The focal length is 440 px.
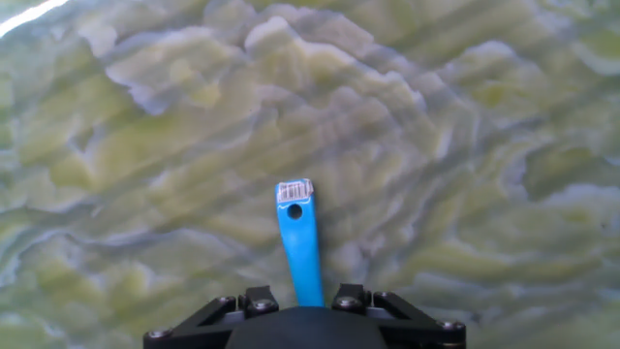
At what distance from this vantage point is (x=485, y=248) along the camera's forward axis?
27.7 cm

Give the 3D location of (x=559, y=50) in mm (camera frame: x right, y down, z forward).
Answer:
(149, -72, 266)

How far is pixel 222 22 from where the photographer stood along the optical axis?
0.280m

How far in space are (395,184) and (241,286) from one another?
122mm

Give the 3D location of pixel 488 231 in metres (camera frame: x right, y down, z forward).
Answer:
(0.111, 0.038, 0.276)

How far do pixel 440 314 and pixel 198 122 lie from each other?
7.86 inches

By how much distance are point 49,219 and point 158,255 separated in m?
0.078

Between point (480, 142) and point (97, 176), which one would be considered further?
point (97, 176)

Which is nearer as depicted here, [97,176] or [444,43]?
[444,43]

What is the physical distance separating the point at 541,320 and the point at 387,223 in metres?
0.113

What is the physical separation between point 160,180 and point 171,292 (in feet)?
0.247

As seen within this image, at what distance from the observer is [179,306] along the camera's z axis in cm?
29.5

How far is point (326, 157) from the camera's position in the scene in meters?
0.281

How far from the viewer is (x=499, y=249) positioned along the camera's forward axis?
27.7cm

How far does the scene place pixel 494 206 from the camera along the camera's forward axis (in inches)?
10.83

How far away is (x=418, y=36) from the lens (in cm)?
27.2

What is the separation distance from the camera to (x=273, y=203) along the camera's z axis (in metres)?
0.285

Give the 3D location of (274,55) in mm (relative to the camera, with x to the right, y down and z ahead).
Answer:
(-24, -73, 279)

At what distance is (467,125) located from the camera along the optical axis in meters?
0.273

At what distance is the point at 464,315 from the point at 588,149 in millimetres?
128
